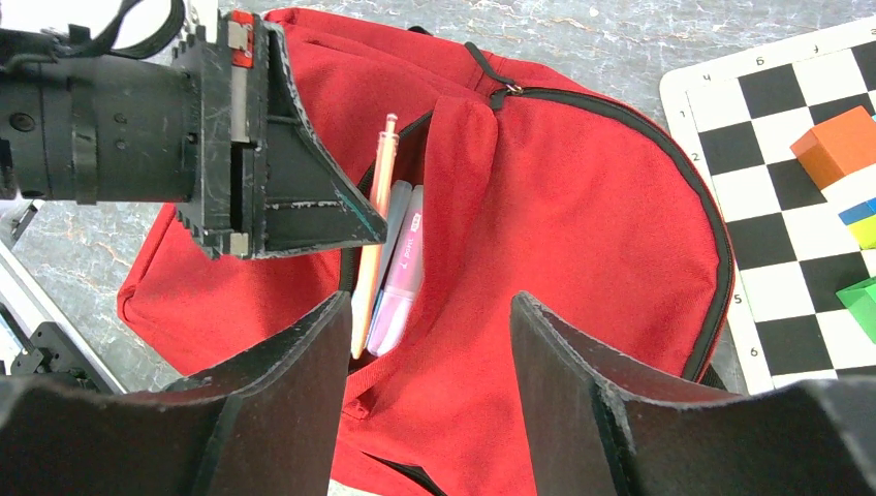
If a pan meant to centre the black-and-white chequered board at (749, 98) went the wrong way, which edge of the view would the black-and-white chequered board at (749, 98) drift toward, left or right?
Right

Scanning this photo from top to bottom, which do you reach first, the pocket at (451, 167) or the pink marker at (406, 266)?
The pocket

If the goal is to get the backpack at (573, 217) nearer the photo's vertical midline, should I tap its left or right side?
Right

